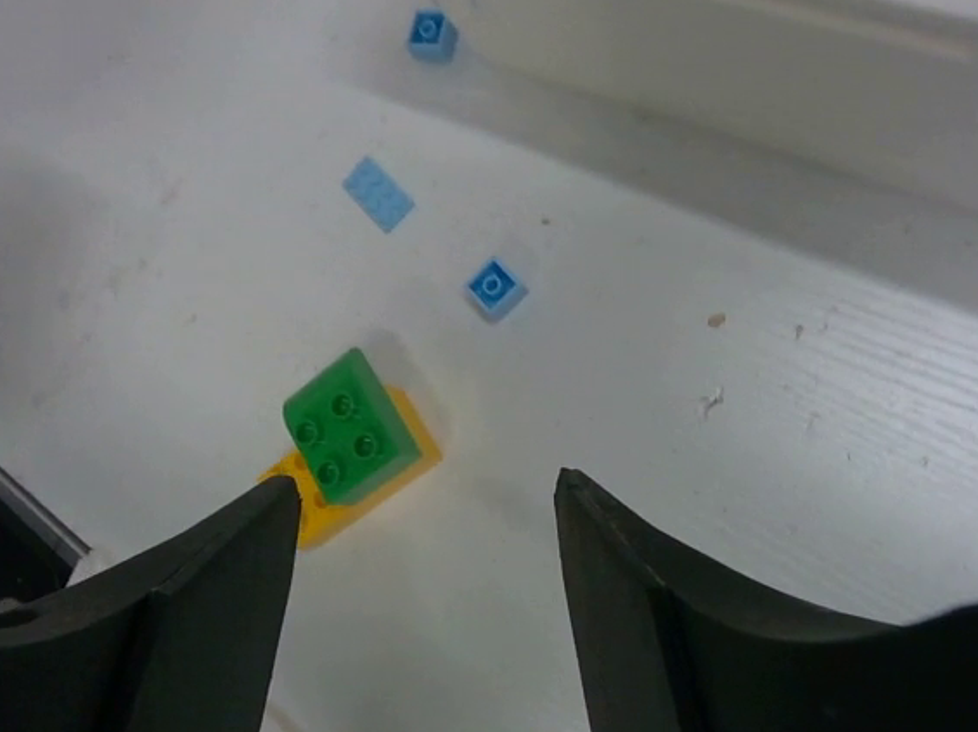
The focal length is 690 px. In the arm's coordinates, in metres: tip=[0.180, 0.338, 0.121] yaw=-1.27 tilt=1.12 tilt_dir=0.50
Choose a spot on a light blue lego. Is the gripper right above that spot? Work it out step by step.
Light blue lego: at (433, 38)
Where the gripper would land: (542, 507)
Gap right in the image ~ -0.030 m
Gap up in the image ~ 0.181 m
Image right, in the arm's axes = (cos(yaw), sin(yaw)) = (cos(-1.27), sin(-1.27)) = (0.296, -0.955)
Image up, in the arm's axes = (-sin(yaw), cos(yaw)) = (0.955, 0.296)
Move = gap right * image right + gap up * image up = -0.030 * (0.296, -0.955) + 0.181 * (0.955, 0.296) = (0.164, 0.082) m
Target = tip + move = (0.180, 0.338) + (0.164, 0.082) = (0.344, 0.420) m
Length of the move = sqrt(0.164**2 + 0.082**2) = 0.183 m
Lined up (within 0.02 m)? 0.183 >= 0.02, so no
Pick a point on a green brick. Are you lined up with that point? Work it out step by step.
Green brick: at (348, 430)
Where the gripper would land: (542, 507)
Gap right in the image ~ -0.053 m
Gap up in the image ~ 0.025 m
Image right, in the arm's axes = (cos(yaw), sin(yaw)) = (cos(-1.27), sin(-1.27)) = (0.296, -0.955)
Image up, in the arm's axes = (-sin(yaw), cos(yaw)) = (0.955, 0.296)
Move = gap right * image right + gap up * image up = -0.053 * (0.296, -0.955) + 0.025 * (0.955, 0.296) = (0.008, 0.058) m
Target = tip + move = (0.180, 0.338) + (0.008, 0.058) = (0.188, 0.396) m
Length of the move = sqrt(0.008**2 + 0.058**2) = 0.059 m
Lined up (within 0.02 m)? 0.059 >= 0.02, so no
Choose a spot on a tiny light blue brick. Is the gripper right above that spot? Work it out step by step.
Tiny light blue brick: at (371, 187)
Where the gripper would land: (542, 507)
Gap right in the image ~ -0.062 m
Gap up in the image ~ 0.129 m
Image right, in the arm's axes = (cos(yaw), sin(yaw)) = (cos(-1.27), sin(-1.27)) = (0.296, -0.955)
Image up, in the arm's axes = (-sin(yaw), cos(yaw)) = (0.955, 0.296)
Move = gap right * image right + gap up * image up = -0.062 * (0.296, -0.955) + 0.129 * (0.955, 0.296) = (0.105, 0.097) m
Target = tip + move = (0.180, 0.338) + (0.105, 0.097) = (0.285, 0.435) m
Length of the move = sqrt(0.105**2 + 0.097**2) = 0.143 m
Lined up (within 0.02 m)? 0.143 >= 0.02, so no
